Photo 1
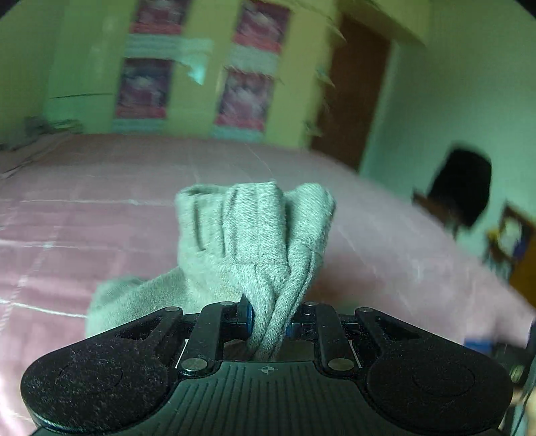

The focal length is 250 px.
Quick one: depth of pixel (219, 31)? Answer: Somewhere near 1.24 metres.
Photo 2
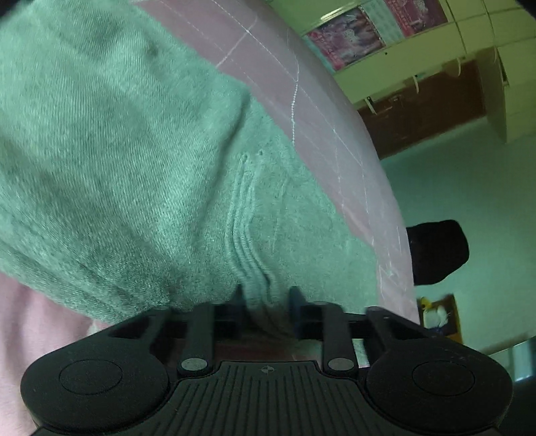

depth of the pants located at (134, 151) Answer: I'd estimate 0.11 metres.
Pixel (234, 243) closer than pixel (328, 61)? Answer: yes
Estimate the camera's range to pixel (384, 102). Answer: Maybe 2.07 metres.
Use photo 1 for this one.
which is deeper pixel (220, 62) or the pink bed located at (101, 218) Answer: Pixel (220, 62) is further.
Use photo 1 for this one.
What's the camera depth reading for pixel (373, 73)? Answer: Roughly 2.14 metres from the viewpoint.
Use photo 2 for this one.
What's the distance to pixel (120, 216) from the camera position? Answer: That's 0.10 metres.
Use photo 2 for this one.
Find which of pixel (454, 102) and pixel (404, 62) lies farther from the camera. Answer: Pixel (454, 102) is the more distant one.
